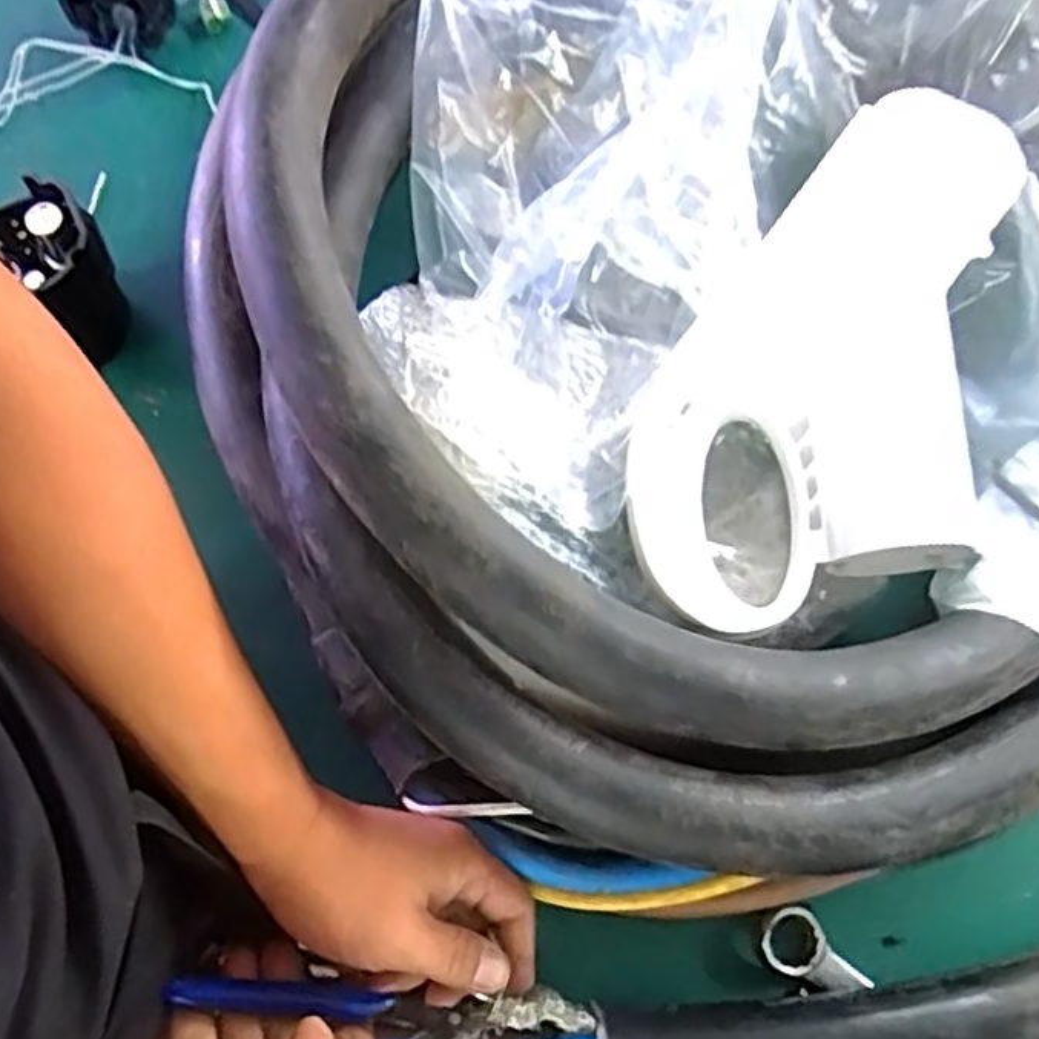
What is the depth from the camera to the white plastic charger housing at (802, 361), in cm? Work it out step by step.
Edge pixels: (856, 115), (781, 627)
Real size across the view ≈ 23.5 cm
Size in pixels = √((856 − 781)² + (627 − 115)²) = 517 px
Focal length ≈ 930 px
Depth = focal length × real size ÷ size in pixels = 930 × 23.5 ÷ 517 = 42.3 cm
